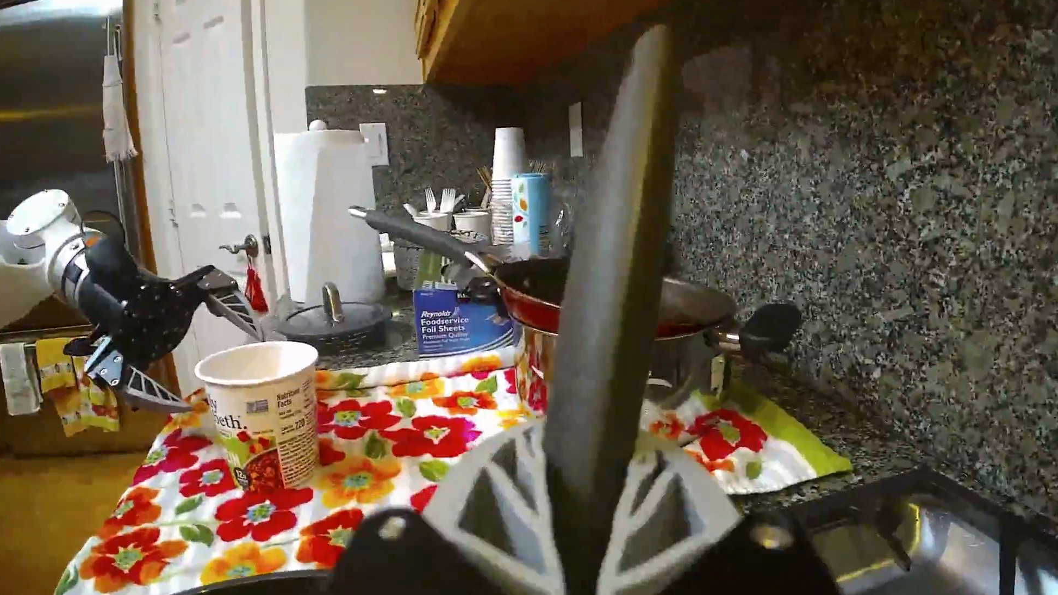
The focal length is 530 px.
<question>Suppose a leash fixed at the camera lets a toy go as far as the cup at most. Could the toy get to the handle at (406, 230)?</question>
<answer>No</answer>
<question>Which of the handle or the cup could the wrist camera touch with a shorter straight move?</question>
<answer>The cup</answer>
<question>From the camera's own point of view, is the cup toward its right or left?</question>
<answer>Left</answer>
